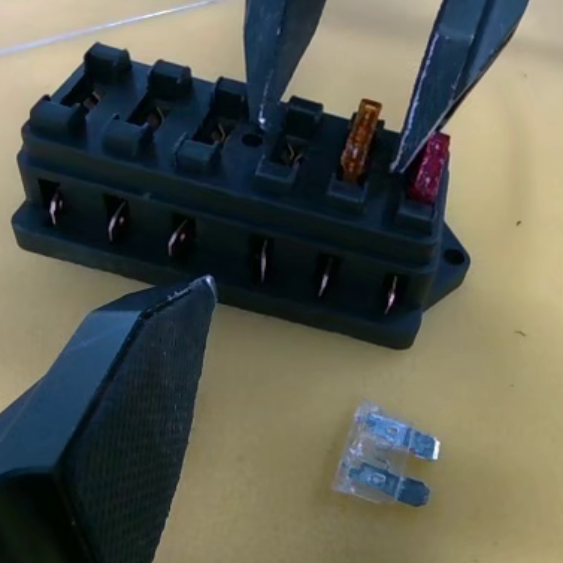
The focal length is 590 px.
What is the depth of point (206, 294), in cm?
9.9
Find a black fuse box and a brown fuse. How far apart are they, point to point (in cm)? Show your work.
Black fuse box: pixel (154, 184), depth ≈ 13.2 cm
Brown fuse: pixel (369, 109), depth ≈ 13.8 cm
Offset in the image plane ≈ 5.2 cm
Depth offset = 13.8 - 13.2 = 0.6 cm
Straight-line distance = √(offset in the image plane² + depth offset²) = √(5.2² + 0.6²) = 5.2 cm
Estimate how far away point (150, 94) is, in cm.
14.4
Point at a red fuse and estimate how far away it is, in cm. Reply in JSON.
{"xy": [433, 160], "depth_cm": 13.5}
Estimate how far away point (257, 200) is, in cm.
12.9
